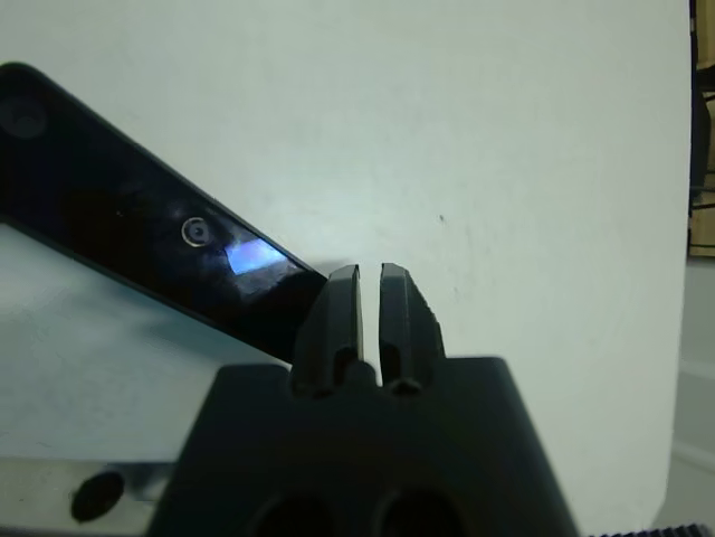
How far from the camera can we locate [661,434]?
1.422 ft

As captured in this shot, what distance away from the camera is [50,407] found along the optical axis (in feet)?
0.27

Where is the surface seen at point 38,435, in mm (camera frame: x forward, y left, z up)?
(80, 83, -37)

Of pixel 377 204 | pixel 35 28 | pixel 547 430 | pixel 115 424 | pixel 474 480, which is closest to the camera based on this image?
pixel 474 480

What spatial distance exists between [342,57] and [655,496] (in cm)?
66.5

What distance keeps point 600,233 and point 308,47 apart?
0.24m

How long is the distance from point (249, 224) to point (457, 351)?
0.393 ft

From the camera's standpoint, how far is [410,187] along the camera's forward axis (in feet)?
0.46

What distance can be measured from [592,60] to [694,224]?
8.260 ft

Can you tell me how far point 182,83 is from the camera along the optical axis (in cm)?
8.9

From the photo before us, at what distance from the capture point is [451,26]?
0.14 metres

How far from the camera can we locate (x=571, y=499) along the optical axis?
281 mm

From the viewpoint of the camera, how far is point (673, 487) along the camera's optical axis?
1.86 meters

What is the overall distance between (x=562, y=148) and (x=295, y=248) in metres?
0.18

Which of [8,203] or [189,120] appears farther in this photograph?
[189,120]

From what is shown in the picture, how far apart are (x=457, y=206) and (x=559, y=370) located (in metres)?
0.16

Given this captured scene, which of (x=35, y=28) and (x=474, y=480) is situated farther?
(x=35, y=28)

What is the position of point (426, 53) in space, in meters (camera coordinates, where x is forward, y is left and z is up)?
(0.134, -0.023, 0.095)

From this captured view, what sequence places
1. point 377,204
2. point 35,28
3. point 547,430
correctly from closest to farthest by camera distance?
point 35,28
point 377,204
point 547,430

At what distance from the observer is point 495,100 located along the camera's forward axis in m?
0.16

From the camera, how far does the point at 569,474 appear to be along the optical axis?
0.27 meters

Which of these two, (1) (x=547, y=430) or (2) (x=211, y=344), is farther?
(1) (x=547, y=430)

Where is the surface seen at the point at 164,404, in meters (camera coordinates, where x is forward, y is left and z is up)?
(0.097, 0.060, -0.034)
